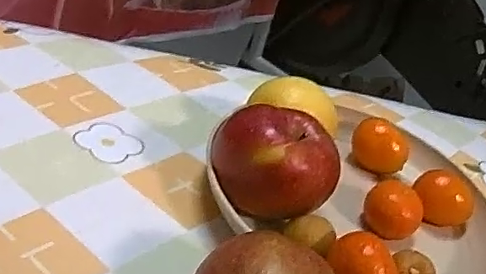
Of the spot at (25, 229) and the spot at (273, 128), the spot at (273, 128) is higher.
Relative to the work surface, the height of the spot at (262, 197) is 30 mm.
